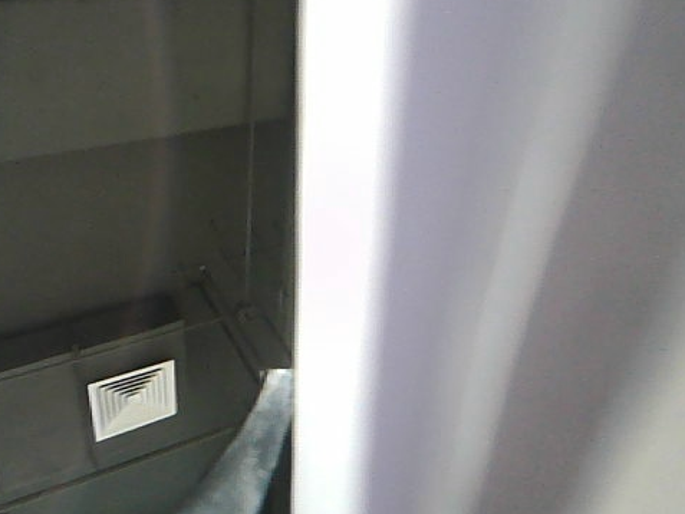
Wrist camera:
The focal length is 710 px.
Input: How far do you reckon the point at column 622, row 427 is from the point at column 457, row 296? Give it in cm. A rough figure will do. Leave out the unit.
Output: 12
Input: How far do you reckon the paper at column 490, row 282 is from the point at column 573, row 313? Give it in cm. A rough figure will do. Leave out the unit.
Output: 3
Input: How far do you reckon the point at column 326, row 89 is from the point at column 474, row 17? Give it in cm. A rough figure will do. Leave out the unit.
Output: 1
